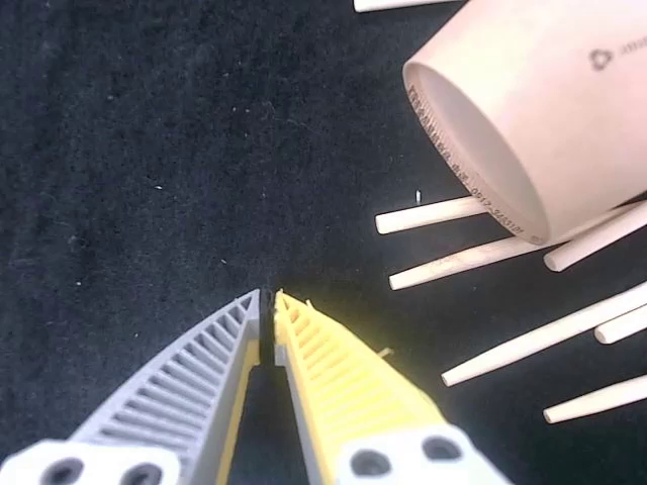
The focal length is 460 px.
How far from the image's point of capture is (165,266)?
16.3 cm

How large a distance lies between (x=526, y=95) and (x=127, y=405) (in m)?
0.102

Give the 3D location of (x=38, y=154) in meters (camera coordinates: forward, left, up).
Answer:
(0.169, 0.100, 0.030)

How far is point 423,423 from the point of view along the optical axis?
0.086 meters

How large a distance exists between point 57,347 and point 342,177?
0.386 feet

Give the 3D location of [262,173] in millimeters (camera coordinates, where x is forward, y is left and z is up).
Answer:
(160, 17, 22)

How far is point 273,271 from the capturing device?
0.513ft

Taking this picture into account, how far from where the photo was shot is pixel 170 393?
0.301 ft

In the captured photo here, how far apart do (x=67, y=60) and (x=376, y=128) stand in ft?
0.373

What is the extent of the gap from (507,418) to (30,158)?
0.186m

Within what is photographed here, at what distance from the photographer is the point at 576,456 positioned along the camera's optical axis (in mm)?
140

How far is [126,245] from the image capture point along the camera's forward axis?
0.166 meters

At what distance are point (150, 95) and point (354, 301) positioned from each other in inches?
4.06

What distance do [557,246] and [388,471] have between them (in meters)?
0.099

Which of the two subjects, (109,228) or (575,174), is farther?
(109,228)

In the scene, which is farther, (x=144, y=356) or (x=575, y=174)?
(x=144, y=356)

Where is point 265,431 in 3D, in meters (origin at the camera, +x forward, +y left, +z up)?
(0.137, 0.014, -0.058)

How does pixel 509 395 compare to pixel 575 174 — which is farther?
pixel 509 395

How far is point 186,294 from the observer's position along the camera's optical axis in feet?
0.529

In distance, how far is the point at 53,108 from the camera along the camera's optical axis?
0.168 meters

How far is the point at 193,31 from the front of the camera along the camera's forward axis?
6.38 inches
